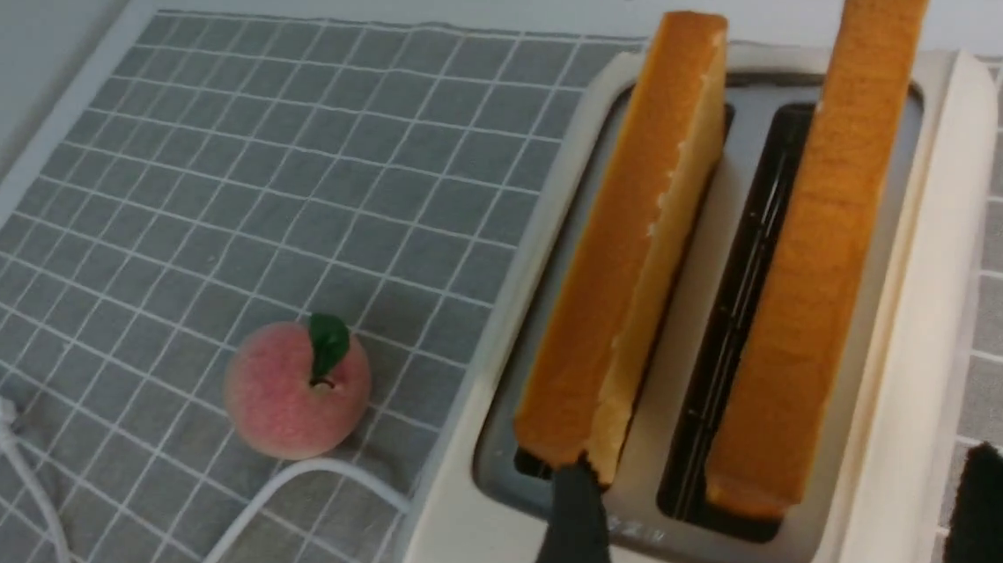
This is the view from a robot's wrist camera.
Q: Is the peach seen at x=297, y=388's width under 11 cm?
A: yes
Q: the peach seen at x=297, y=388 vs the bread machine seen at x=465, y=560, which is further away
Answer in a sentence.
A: Seen from the camera, of the peach seen at x=297, y=388 and the bread machine seen at x=465, y=560 the further one is the peach.
